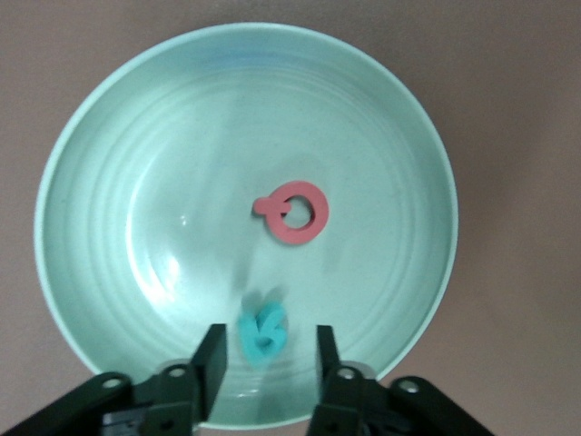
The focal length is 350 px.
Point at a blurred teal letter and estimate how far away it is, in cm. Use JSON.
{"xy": [260, 331], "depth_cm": 19.4}
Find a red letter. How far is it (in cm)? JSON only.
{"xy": [296, 211], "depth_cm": 19.0}
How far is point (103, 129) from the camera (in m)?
0.154
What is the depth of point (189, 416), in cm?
8.8
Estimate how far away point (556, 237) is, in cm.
23.2
